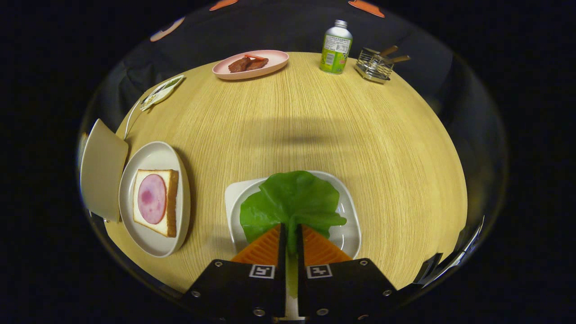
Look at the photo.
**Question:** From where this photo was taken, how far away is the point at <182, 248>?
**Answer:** I'd estimate 13.0 cm.

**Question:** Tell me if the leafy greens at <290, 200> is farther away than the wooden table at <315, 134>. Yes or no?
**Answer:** no

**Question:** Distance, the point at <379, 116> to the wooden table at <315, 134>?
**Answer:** About 13.9 cm.

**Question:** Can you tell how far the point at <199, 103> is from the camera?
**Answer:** 23.2 cm, roughly.

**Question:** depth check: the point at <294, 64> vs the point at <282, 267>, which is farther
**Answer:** The point at <294, 64> is deeper.

